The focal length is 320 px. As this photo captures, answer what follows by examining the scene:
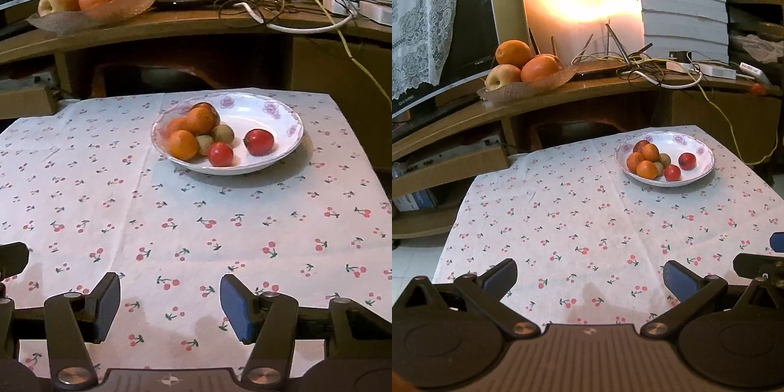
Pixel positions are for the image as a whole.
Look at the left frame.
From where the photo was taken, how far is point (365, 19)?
504mm

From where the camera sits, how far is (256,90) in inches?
19.89

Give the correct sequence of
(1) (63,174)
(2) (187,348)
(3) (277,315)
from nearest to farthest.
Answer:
(3) (277,315) < (2) (187,348) < (1) (63,174)

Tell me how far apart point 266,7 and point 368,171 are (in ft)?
1.095

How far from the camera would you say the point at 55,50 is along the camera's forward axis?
0.498m

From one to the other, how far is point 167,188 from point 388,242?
0.768 feet

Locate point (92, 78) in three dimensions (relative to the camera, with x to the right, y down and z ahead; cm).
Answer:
(-19.6, -22.7, 57.1)

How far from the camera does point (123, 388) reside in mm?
51

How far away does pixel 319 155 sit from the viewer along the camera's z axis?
37.0 centimetres

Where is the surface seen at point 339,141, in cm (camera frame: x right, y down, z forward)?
(18.8, -7.1, 39.1)

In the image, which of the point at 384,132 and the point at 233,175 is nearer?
the point at 233,175

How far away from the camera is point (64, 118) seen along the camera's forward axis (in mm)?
509

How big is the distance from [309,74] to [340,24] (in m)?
0.103

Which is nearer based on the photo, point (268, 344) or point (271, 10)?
point (268, 344)

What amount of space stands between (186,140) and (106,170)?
0.110m

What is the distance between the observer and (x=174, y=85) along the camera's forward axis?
0.600 metres

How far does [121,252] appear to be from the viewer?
11.25 inches

